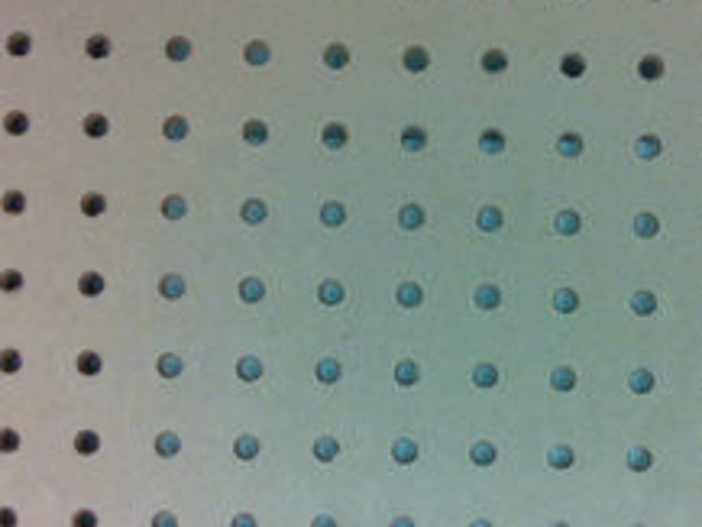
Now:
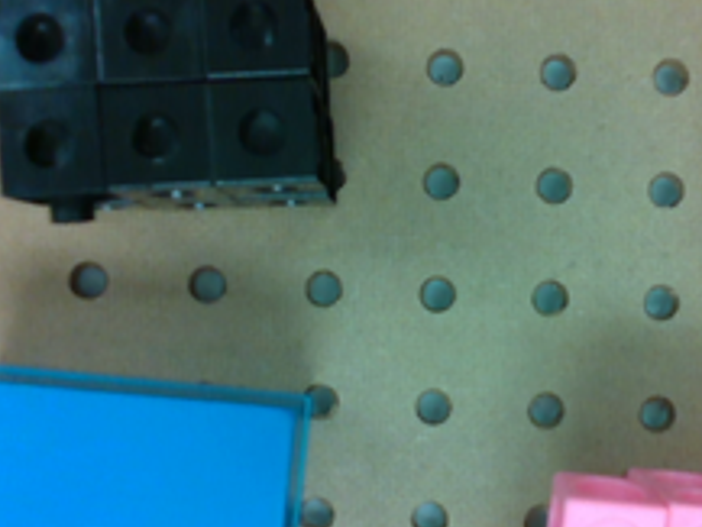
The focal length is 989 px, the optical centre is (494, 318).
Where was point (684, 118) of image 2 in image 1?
out of view
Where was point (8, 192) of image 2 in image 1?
out of view
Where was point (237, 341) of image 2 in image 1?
out of view
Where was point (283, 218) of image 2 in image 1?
out of view
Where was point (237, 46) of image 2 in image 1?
out of view
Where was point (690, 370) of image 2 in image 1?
out of view
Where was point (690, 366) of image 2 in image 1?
out of view
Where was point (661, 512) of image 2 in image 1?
out of view
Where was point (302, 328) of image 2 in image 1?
out of view
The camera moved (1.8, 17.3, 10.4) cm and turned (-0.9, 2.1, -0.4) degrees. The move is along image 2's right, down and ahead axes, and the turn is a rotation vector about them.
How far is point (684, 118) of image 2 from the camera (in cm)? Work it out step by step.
In image 1: out of view, so can't triangulate
Depth by eye ≈ 22.5 cm
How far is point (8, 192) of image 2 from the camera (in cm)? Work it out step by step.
In image 1: out of view, so can't triangulate
Depth by eye ≈ 18.1 cm
